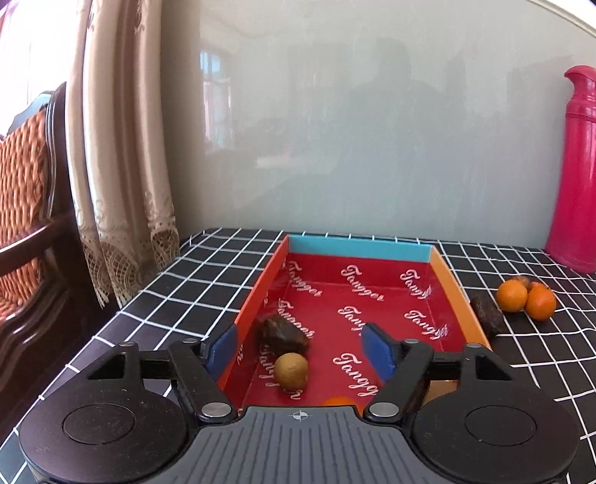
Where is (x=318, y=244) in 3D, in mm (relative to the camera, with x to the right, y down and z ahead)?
(22, 3, 317)

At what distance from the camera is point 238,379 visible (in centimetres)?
17.2

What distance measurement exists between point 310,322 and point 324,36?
18.15 inches

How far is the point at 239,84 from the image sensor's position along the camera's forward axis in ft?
1.52

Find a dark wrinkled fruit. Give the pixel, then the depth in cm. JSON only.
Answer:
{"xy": [284, 335], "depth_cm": 20.2}

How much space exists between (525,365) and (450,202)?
0.34 meters

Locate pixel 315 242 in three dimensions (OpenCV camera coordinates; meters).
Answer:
(0.020, 0.000, 0.316)

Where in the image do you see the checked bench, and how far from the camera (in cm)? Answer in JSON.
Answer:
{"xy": [209, 277], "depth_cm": 35.0}

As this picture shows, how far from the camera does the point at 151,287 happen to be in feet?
1.05

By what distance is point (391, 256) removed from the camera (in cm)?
30.6

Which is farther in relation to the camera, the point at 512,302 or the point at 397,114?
the point at 397,114

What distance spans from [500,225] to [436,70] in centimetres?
31.1

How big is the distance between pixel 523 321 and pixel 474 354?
26.0cm

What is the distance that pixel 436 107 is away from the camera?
41.0cm

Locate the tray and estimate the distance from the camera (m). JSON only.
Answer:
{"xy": [360, 249], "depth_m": 0.311}

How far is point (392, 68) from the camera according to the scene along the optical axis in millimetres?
402

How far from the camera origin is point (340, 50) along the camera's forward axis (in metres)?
0.41

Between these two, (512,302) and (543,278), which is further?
(543,278)

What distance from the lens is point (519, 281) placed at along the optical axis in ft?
0.85

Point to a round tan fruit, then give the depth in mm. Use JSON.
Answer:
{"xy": [291, 373], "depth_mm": 176}

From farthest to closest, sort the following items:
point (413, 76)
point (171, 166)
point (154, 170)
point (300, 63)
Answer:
point (171, 166) → point (154, 170) → point (300, 63) → point (413, 76)
